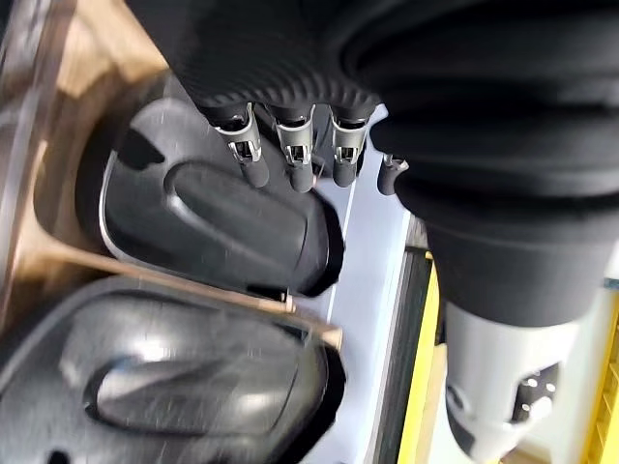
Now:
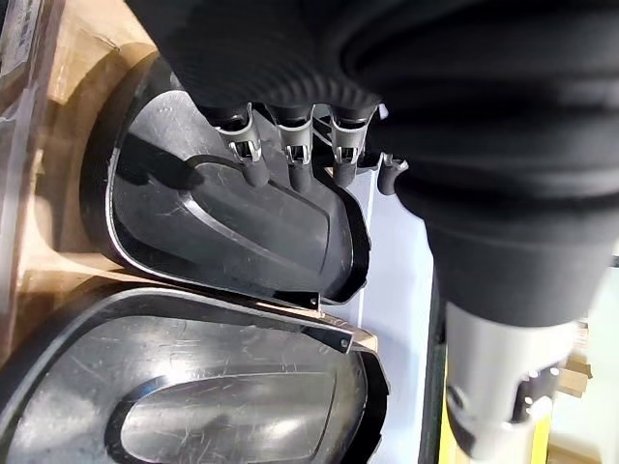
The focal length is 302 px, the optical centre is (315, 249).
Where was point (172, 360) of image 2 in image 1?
[147, 339]
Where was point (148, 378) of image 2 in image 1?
[124, 352]
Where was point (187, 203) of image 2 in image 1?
[172, 200]
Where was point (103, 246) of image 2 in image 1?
[94, 237]
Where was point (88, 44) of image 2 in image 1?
[91, 55]
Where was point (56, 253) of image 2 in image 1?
[50, 239]
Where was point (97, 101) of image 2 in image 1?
[96, 106]
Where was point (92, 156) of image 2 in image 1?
[89, 158]
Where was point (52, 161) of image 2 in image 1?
[52, 158]
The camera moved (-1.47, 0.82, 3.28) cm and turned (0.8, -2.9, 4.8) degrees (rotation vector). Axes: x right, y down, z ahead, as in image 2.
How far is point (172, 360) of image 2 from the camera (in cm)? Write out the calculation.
Same point in image 1: (147, 339)
Lens distortion: small
With the camera's turn undone = (147, 339) rotated by (-0.8, 2.9, -4.8) degrees = (174, 354)
Shift in y = 354 - 360 = -6 px, too small to triangulate
Estimated depth ≈ 20.2 cm
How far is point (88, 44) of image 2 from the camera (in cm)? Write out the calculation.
Same point in image 1: (91, 55)
Lens distortion: small
With the camera's turn undone = (91, 55) rotated by (-0.8, 2.9, -4.8) degrees = (101, 86)
Shift in y = 86 - 44 = 42 px
Pixels from centre = 86 - 249 = -163 px
Depth = (focal length * move down - pixels from centre * move ahead) / shift = (302 * 0.82 - (-163) * 3.28) / 42 = (247.64 - (-534.64)) / 42 = 782.28 / 42 = 18.6 cm
